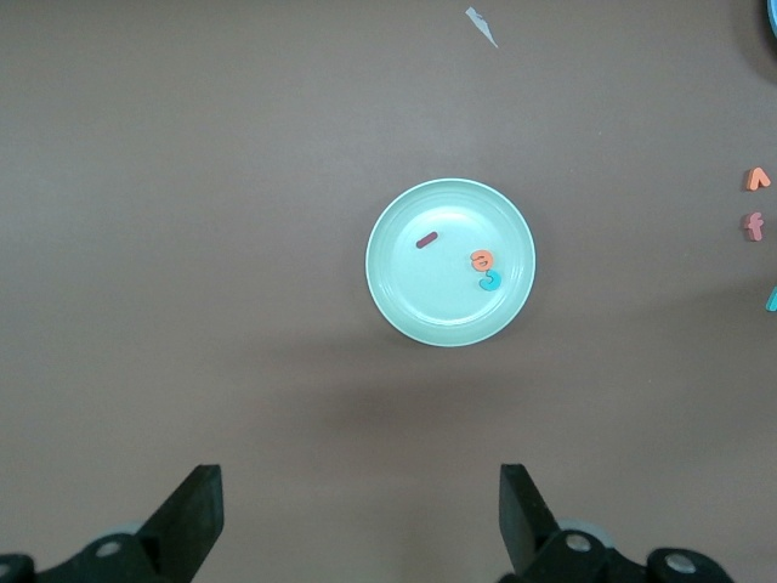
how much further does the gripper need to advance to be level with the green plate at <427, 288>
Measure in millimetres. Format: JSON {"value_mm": 413}
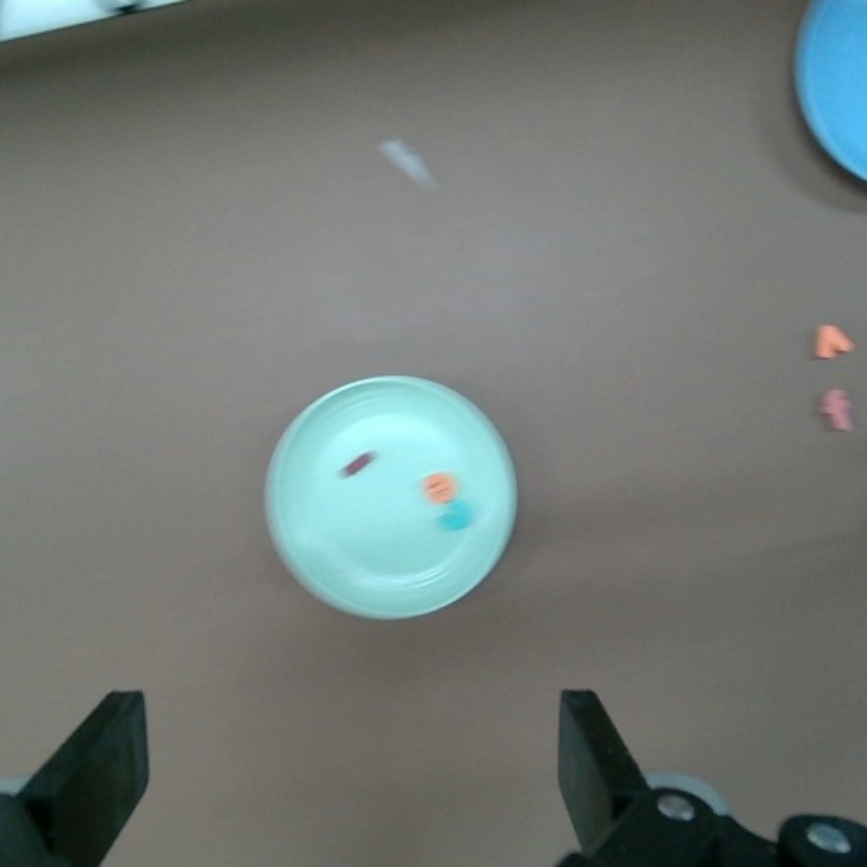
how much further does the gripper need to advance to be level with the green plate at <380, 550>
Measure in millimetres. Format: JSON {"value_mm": 420}
